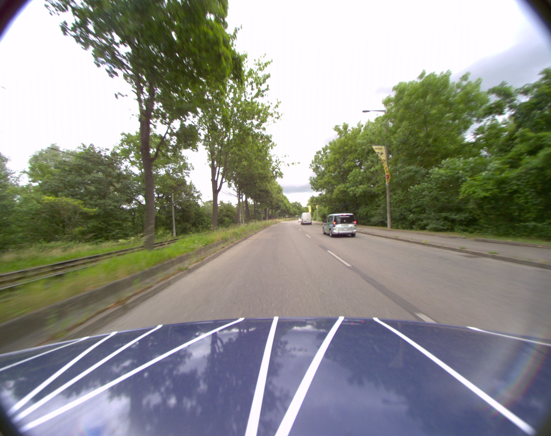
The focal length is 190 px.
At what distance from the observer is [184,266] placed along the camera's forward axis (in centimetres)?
633

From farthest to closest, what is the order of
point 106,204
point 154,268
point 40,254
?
point 106,204 → point 40,254 → point 154,268

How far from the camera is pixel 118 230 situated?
844 inches

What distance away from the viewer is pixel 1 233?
1238 centimetres

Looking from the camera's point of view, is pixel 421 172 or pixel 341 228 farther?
pixel 421 172

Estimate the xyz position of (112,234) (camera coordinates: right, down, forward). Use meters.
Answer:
(-17.60, 1.48, 20.74)

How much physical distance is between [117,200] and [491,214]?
31.3 m

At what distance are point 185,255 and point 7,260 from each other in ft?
43.7

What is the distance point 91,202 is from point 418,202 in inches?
1180

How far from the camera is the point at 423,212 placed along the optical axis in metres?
15.8

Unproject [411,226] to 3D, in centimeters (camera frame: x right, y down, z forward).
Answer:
(1137, 53, 1634)

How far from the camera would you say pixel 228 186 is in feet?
86.9

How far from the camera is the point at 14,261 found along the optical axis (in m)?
11.6

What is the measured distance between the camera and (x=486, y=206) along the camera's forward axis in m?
9.38

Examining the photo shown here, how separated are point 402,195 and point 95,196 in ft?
109

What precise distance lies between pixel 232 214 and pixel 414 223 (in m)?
52.5

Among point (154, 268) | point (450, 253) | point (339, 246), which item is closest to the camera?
point (154, 268)

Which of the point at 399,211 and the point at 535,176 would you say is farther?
the point at 399,211

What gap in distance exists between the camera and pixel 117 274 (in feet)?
14.7

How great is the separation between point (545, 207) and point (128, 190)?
3722 centimetres

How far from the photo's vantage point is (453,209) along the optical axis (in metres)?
12.6

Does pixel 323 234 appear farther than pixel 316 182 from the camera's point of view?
No

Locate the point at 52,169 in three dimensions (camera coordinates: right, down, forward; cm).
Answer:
(-2423, -540, 2093)
